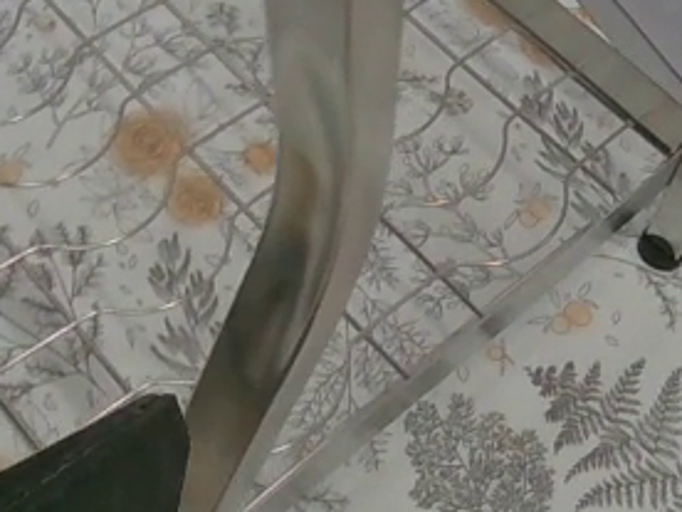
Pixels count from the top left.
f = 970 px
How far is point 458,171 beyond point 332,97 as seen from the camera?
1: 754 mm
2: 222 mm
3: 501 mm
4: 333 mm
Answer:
4
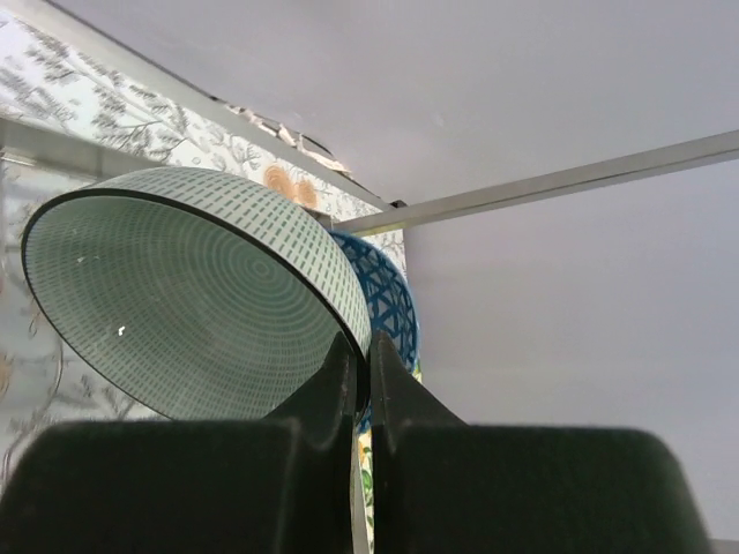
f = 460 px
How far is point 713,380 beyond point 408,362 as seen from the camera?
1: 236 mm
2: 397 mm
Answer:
1
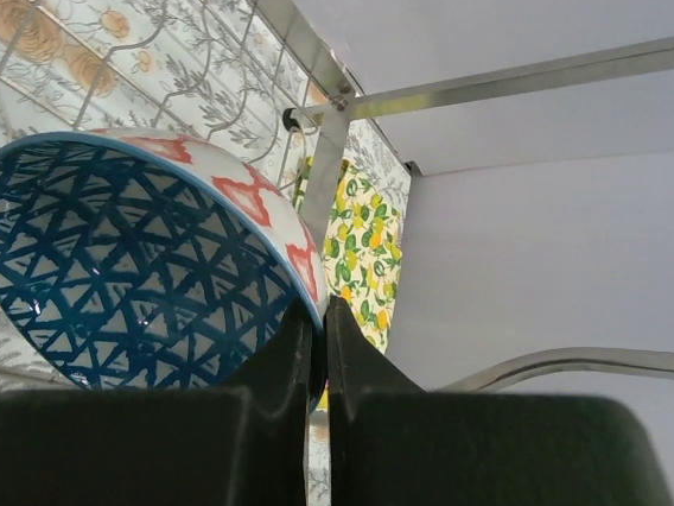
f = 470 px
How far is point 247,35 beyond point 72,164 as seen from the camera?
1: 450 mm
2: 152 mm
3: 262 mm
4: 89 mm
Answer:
3
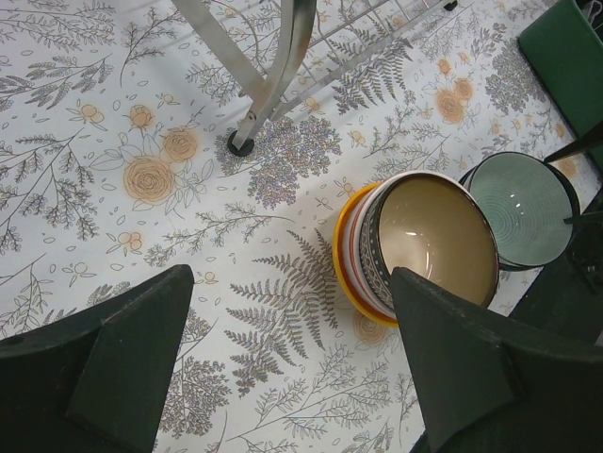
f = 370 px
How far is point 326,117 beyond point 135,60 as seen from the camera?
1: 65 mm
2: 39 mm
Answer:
1
